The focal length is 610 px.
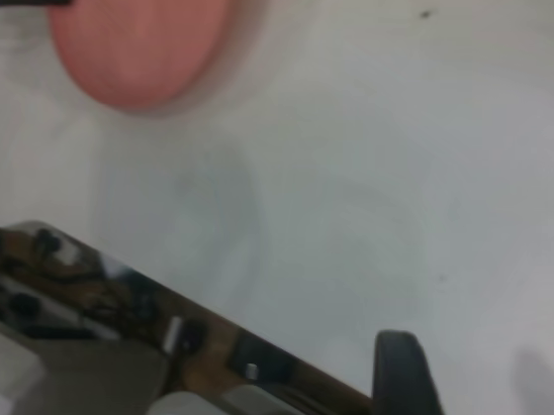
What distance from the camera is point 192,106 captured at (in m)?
0.482

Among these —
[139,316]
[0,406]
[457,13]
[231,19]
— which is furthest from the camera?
[139,316]

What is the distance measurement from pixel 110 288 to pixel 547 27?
1368 millimetres

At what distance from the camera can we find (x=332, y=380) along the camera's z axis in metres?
0.396

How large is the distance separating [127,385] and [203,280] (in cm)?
90.9

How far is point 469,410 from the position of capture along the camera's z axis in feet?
1.160

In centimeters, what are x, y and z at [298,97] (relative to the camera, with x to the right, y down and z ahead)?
(1.6, -7.9, 44.4)

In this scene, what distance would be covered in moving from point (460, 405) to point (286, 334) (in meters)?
0.117

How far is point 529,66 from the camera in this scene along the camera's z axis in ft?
1.257

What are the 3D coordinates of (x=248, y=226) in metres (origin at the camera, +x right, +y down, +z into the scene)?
(-0.021, 0.014, 0.439)

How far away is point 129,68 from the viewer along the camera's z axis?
0.499 meters

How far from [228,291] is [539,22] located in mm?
266

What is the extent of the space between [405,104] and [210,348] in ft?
4.060

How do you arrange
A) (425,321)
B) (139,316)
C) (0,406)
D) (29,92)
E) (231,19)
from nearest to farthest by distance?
(425,321) → (231,19) → (29,92) → (0,406) → (139,316)

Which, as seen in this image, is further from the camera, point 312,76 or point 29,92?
point 29,92

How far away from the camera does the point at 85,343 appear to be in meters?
1.249

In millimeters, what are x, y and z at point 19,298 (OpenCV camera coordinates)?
(-674, 239, 1615)

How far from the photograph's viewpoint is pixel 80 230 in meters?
0.502

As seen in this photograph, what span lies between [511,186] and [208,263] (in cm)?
21.1

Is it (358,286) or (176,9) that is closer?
(358,286)

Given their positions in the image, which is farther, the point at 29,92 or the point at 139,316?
the point at 139,316

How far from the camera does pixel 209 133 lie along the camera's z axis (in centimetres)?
46.9

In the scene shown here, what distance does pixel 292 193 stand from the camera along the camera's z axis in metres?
0.430
